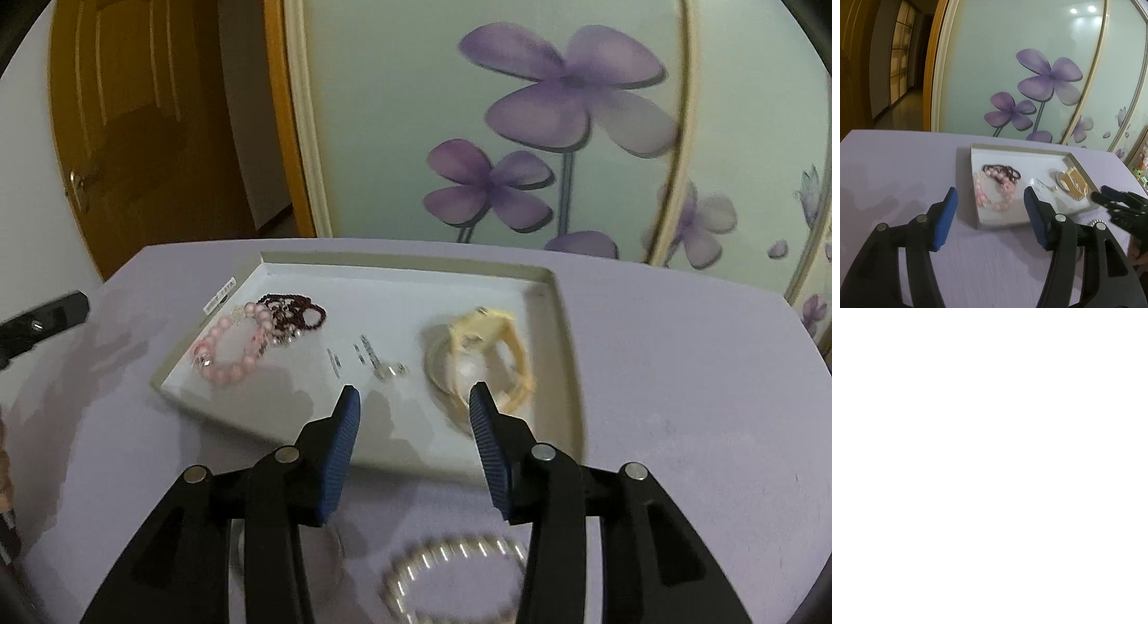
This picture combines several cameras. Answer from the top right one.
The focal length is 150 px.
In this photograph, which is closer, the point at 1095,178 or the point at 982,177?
the point at 982,177

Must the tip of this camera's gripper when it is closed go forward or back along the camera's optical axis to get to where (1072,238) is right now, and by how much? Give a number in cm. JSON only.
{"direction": "back", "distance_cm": 7.1}

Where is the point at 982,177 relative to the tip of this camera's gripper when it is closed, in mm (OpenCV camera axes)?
(-20, 8, 143)

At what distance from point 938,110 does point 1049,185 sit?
0.58 metres

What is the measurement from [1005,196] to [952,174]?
10.9cm

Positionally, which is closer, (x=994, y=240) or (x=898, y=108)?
(x=994, y=240)

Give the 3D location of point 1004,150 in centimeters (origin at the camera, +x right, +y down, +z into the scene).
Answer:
(2.6, -0.9, 34.5)

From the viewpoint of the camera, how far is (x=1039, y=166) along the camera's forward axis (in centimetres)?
34.7

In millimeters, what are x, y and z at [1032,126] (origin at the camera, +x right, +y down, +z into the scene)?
(220, -160, 806)

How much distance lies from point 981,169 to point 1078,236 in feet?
0.80

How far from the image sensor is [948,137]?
361 mm

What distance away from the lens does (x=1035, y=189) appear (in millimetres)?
284

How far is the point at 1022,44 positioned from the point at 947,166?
608mm

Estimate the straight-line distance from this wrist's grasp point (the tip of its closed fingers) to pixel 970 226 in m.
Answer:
0.10

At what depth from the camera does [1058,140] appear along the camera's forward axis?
914 millimetres

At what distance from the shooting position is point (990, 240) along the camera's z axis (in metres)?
0.18

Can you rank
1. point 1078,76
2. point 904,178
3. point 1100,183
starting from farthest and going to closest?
point 1078,76
point 1100,183
point 904,178

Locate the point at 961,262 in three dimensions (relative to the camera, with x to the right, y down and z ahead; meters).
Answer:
(-0.042, 0.141, 0.149)

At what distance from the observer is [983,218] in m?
0.21

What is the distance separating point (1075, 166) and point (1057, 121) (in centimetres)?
52.9

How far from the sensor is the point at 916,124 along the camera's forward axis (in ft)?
6.13

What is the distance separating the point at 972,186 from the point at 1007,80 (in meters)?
0.55

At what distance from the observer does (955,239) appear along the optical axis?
17.3 centimetres

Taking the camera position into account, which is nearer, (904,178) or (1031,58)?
(904,178)

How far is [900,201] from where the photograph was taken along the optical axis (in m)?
0.19

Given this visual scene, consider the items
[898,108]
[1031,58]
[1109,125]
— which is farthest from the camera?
[898,108]

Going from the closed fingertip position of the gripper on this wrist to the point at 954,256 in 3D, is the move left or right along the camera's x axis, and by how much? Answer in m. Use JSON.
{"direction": "left", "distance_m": 0.049}
